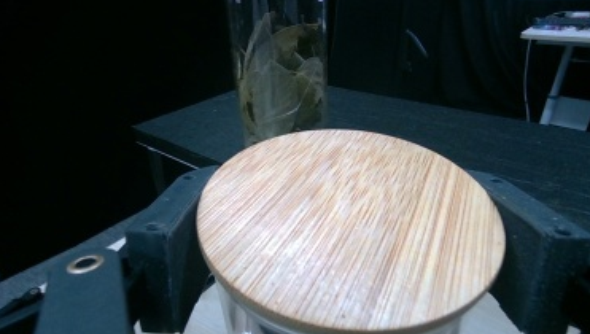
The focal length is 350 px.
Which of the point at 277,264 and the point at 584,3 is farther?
the point at 584,3

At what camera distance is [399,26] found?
153.8 cm

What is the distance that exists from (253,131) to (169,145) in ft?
0.294

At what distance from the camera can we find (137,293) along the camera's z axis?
0.065m

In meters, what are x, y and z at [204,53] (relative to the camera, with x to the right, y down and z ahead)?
(-0.344, -0.432, 1.318)

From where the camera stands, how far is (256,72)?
0.719 ft

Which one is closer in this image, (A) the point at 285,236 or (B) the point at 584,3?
(A) the point at 285,236

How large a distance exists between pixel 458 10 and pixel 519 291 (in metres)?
2.286

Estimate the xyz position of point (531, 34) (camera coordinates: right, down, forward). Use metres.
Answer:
(0.916, -0.514, 1.297)

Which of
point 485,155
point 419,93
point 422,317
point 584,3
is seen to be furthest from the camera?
point 419,93

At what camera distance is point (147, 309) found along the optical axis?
0.225 ft

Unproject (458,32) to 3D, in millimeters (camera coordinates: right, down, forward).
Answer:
(968, -795, 2001)

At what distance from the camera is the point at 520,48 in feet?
6.060

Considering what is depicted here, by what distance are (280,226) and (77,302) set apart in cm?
3.3

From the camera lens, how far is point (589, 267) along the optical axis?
0.065 meters

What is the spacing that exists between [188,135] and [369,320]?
0.271 meters

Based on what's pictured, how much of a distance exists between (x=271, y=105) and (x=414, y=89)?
1.814 metres

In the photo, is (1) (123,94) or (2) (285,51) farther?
(1) (123,94)

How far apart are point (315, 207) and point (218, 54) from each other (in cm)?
142.4

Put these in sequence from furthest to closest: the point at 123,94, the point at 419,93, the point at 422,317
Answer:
the point at 419,93
the point at 123,94
the point at 422,317

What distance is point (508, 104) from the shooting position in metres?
1.994

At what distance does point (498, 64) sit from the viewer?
1943 millimetres

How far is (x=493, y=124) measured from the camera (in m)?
0.291
